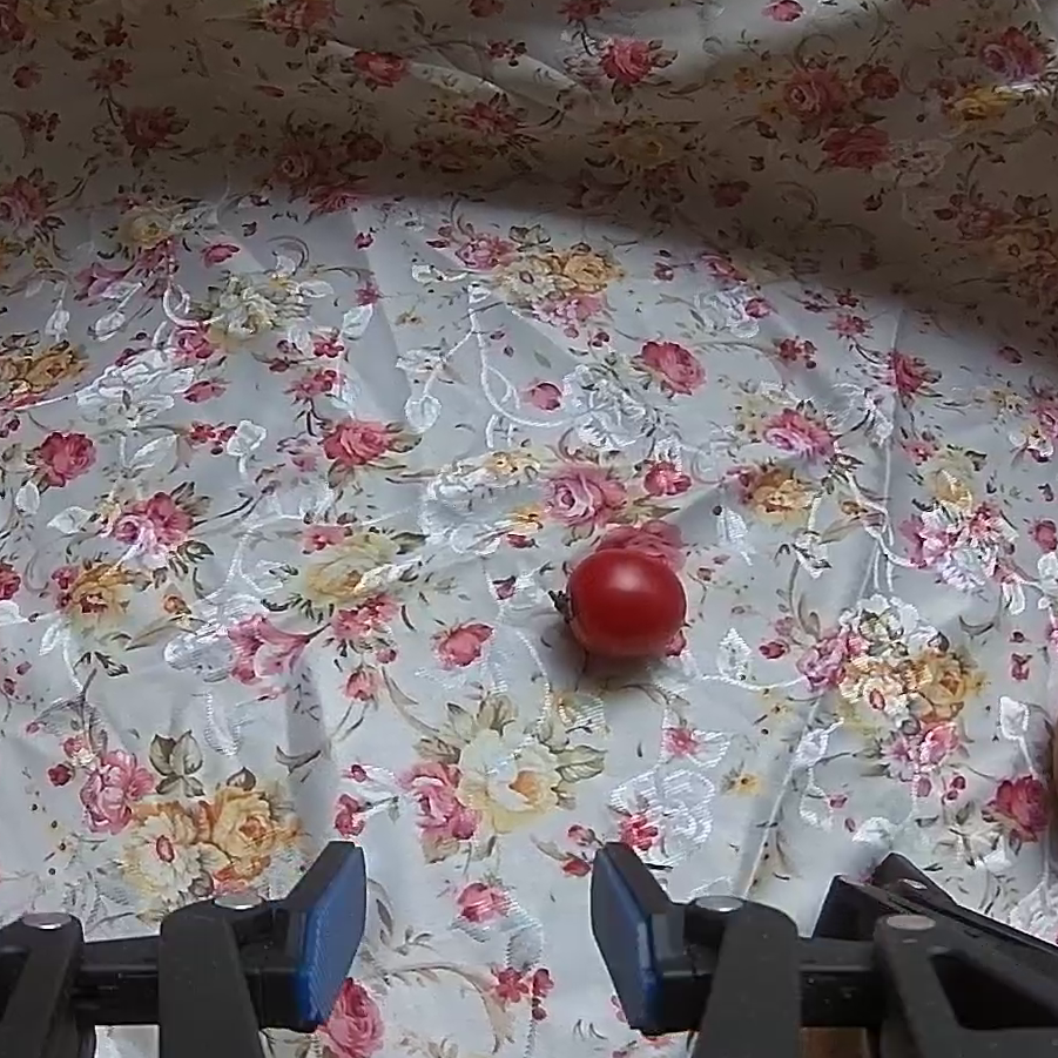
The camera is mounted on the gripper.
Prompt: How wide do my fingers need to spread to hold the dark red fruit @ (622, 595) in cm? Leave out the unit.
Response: 3.6

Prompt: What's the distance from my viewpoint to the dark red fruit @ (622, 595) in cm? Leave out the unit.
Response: 25.2

